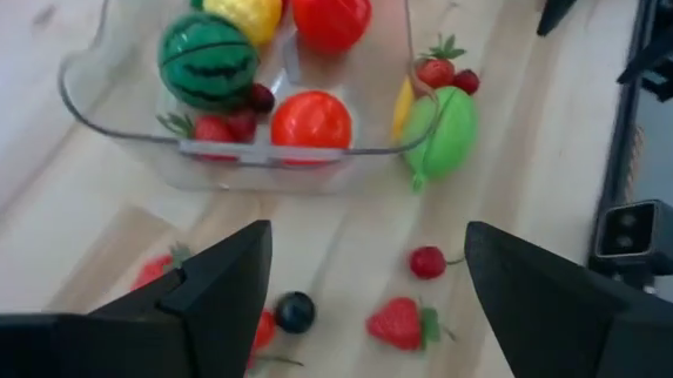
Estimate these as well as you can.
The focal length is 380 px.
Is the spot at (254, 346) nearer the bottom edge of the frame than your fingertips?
yes
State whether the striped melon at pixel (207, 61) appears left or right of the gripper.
left
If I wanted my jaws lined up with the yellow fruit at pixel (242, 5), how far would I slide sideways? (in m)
left 0.07 metres
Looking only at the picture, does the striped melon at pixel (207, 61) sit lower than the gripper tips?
no
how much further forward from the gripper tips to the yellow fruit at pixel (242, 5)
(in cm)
18 centimetres
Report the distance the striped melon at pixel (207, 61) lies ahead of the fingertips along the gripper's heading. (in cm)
14 centimetres
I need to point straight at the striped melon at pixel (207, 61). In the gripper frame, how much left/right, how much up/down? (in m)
left 0.09 metres; up 0.04 metres
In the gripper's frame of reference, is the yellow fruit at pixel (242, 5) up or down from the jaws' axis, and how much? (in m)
up 0.07 metres
